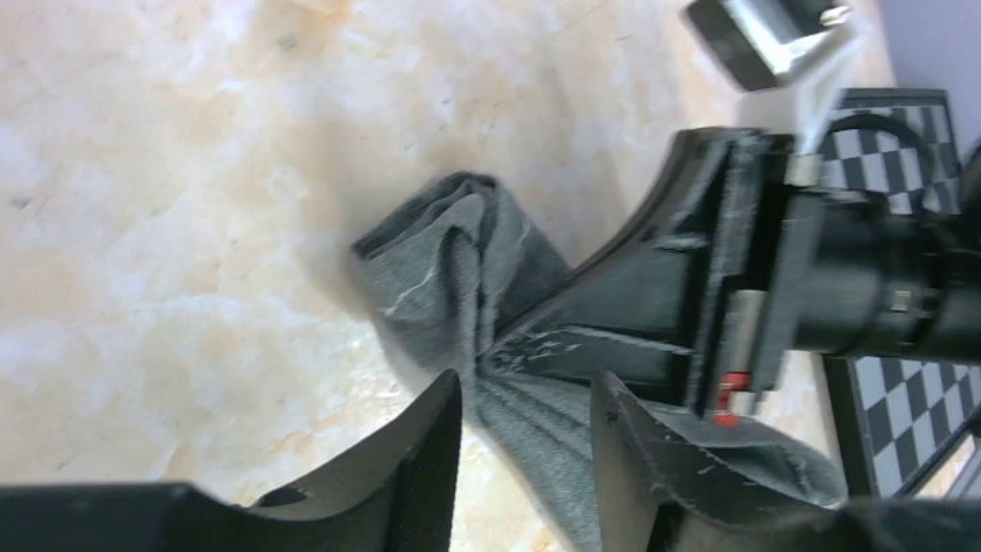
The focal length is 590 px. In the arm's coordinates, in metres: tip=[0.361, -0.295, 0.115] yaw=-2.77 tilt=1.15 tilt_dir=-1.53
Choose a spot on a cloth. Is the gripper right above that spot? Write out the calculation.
Cloth: at (459, 263)
Spot straight below the gripper: (378, 393)
Gap right in the image ≈ 0.016 m
Gap up in the image ≈ 0.047 m
Image right, in the arm's axes = (cos(yaw), sin(yaw)) = (cos(-2.77), sin(-2.77)) = (-0.932, -0.363)
Image up, in the arm's axes = (-sin(yaw), cos(yaw)) = (0.363, -0.932)
Move = gap right * image right + gap up * image up = 0.016 * (-0.932, -0.363) + 0.047 * (0.363, -0.932) = (0.002, -0.050) m
Goal = tip + move = (0.361, -0.295) + (0.002, -0.050) = (0.363, -0.345) m
Distance to move = sqrt(0.002^2 + (-0.050)^2) = 0.050 m
Lined up (within 0.02 m)? 0.050 >= 0.02, so no
